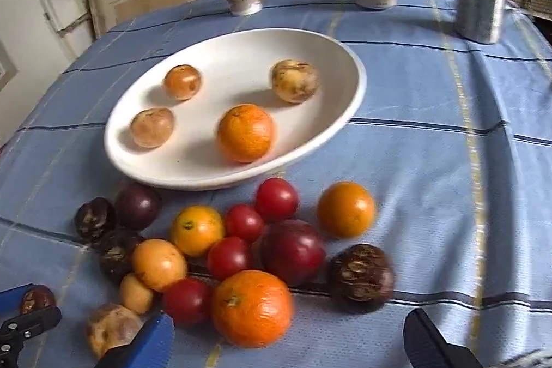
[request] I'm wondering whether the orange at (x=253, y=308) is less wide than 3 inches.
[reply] Yes
